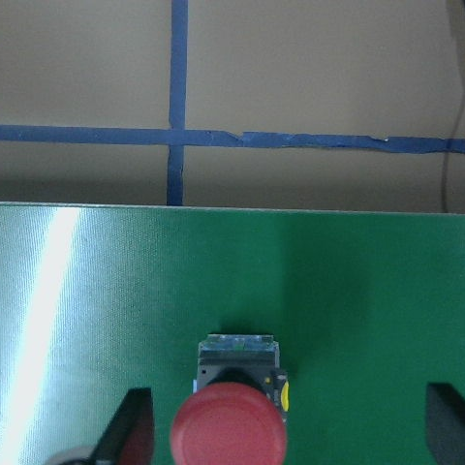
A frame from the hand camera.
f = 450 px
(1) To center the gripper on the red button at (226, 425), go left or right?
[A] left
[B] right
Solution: [A] left
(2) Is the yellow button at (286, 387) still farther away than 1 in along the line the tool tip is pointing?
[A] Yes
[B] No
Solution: [A] Yes
